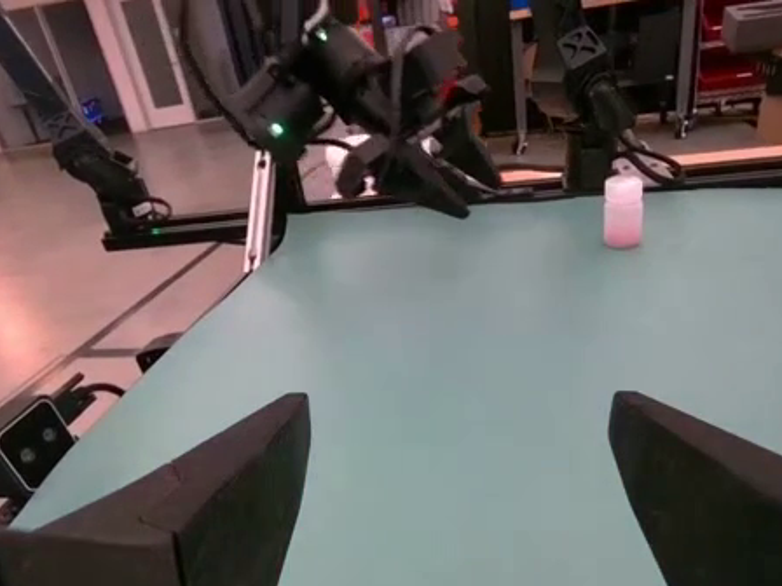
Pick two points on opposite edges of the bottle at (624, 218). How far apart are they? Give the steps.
Real size ≈ 6.5 cm
Endpoints: (624, 175), (624, 248)
Size in the image = 248 − 175 = 73 px
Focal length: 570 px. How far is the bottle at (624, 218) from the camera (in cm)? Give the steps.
Distance = focal length × real size / size in the image = 570 × 6.5 / 73 = 50.8 cm
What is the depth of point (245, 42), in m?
0.60
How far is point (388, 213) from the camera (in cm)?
69.3
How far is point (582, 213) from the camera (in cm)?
60.0
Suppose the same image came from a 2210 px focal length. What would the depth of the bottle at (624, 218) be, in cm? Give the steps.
Distance = focal length × real size / size in the image = 2210 × 6.5 / 73 = 196.8 cm
